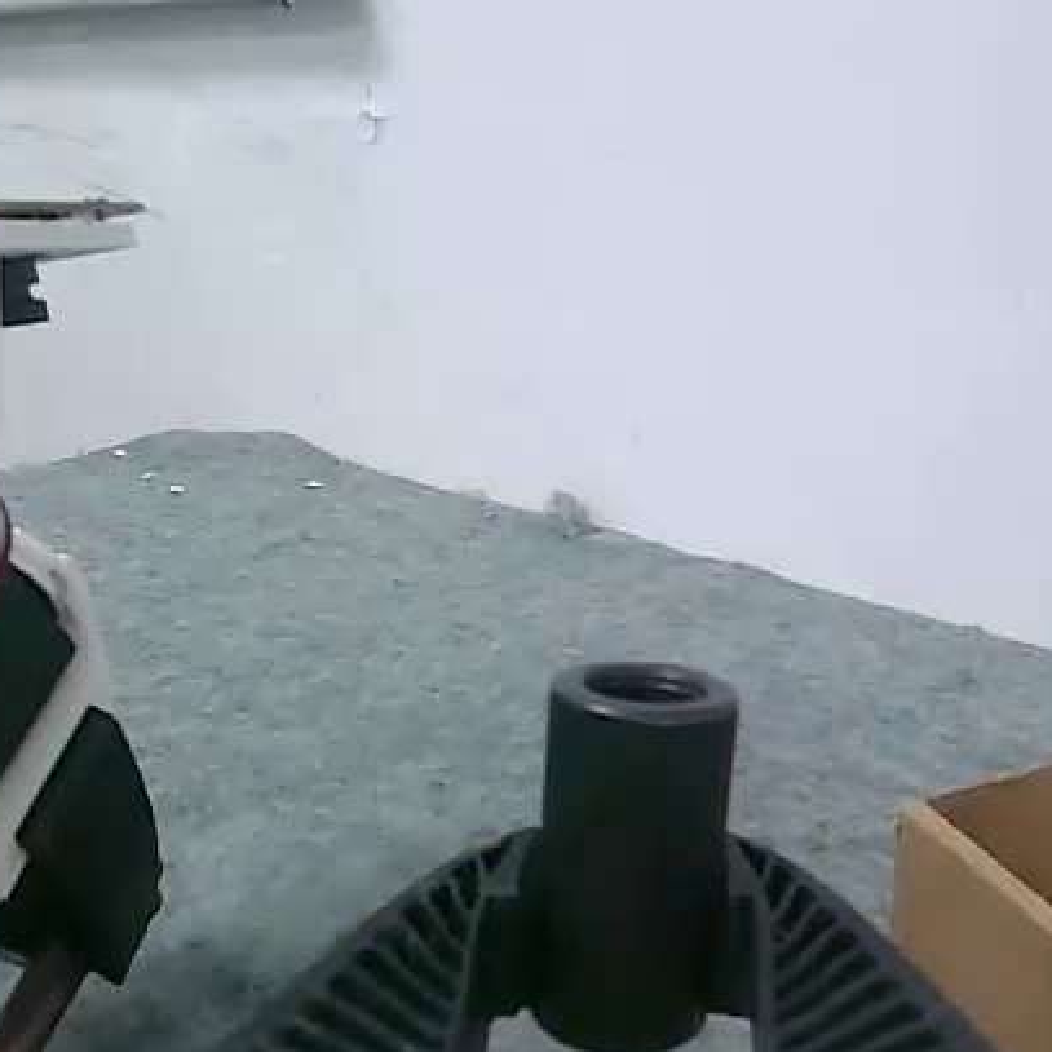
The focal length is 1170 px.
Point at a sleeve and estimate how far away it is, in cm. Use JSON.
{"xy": [642, 838], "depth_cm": 11.4}
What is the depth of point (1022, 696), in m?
0.387
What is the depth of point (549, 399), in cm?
53.5
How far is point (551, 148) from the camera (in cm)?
49.3
